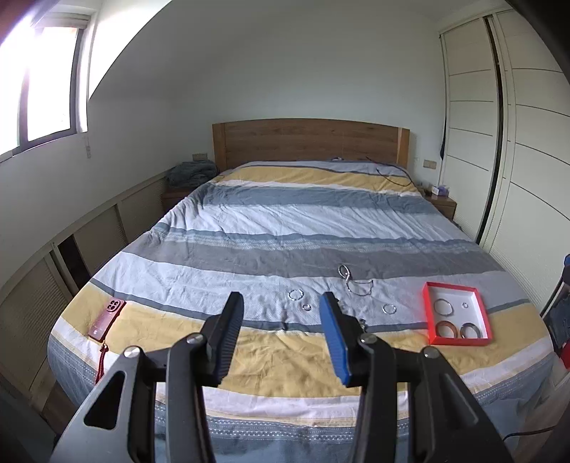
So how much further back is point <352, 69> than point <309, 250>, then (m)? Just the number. 0.70
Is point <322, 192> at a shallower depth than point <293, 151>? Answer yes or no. yes
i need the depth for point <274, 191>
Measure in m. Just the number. 1.37
